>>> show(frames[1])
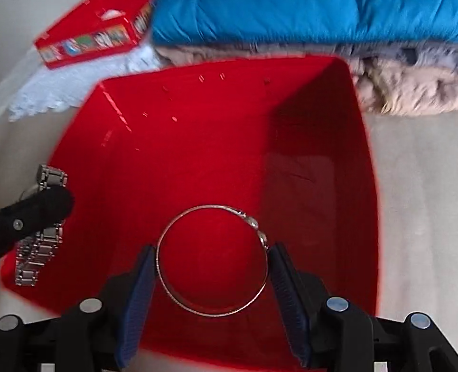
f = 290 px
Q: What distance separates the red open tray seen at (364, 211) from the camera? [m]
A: 0.161m.
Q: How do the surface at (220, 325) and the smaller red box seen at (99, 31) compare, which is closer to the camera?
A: The surface at (220, 325).
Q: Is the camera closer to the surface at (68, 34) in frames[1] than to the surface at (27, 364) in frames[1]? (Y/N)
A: N.
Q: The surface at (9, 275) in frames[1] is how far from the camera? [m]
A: 0.172m.
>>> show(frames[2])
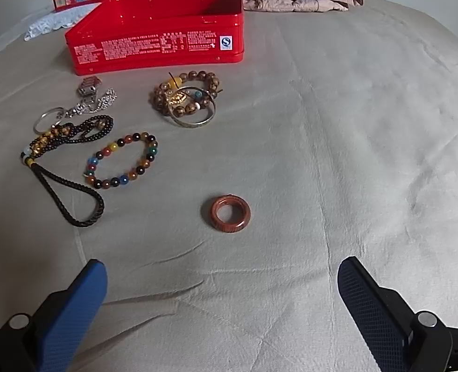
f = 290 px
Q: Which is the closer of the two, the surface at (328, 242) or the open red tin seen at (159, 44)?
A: The surface at (328, 242).
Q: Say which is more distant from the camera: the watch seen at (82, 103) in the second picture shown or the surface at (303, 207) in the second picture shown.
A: The watch seen at (82, 103) in the second picture shown.
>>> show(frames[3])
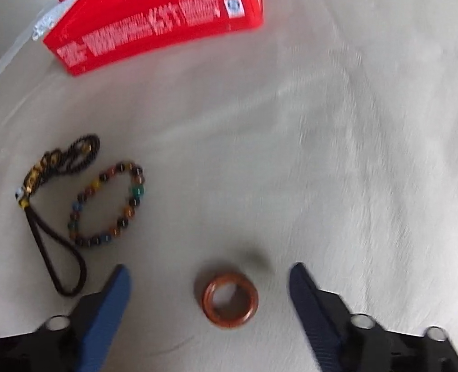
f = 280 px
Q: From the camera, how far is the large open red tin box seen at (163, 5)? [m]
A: 0.214m.
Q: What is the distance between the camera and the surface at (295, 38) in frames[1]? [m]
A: 0.272m.
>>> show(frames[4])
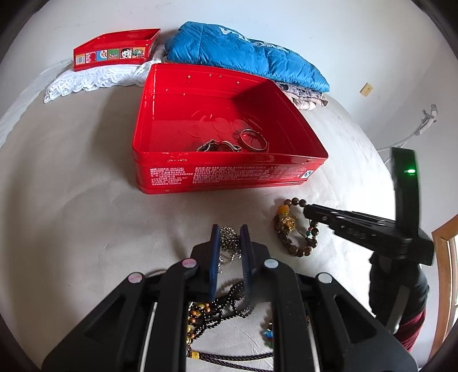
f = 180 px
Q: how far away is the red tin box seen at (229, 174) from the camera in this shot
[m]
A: 0.194m.
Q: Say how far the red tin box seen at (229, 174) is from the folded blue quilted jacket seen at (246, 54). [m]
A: 0.345m.
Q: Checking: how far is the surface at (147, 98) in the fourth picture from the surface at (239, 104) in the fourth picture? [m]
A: 0.200m.
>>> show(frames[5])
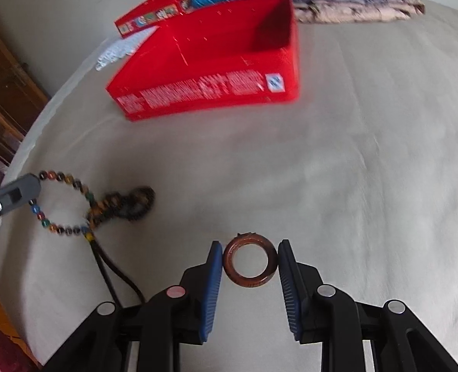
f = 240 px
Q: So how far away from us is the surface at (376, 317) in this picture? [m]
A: 0.060m.
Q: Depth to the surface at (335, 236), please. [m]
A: 0.165m.
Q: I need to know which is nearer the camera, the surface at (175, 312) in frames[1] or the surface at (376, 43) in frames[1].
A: The surface at (175, 312) in frames[1].
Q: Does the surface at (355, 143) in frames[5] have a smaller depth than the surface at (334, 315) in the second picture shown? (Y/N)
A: N.
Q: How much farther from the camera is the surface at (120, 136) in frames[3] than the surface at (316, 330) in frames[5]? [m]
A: 0.153m.
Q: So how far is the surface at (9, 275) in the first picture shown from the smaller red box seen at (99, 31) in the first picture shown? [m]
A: 0.370m.
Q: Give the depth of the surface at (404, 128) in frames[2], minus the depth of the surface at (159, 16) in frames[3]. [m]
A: 0.047m.
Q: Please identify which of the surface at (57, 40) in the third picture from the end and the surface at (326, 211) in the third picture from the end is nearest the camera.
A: The surface at (326, 211) in the third picture from the end.
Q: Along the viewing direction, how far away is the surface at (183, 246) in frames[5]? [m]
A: 0.201m.
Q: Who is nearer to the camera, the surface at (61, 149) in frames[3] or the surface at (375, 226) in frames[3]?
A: The surface at (375, 226) in frames[3].
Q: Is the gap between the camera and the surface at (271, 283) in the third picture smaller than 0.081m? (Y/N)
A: N.
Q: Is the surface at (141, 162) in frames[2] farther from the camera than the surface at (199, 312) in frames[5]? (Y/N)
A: Y.
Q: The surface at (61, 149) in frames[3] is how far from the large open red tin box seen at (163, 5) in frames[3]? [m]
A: 0.171m.
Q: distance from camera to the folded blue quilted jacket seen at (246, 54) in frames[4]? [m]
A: 0.337m.
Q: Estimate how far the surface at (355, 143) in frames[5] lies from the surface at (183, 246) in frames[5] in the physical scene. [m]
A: 0.185m.
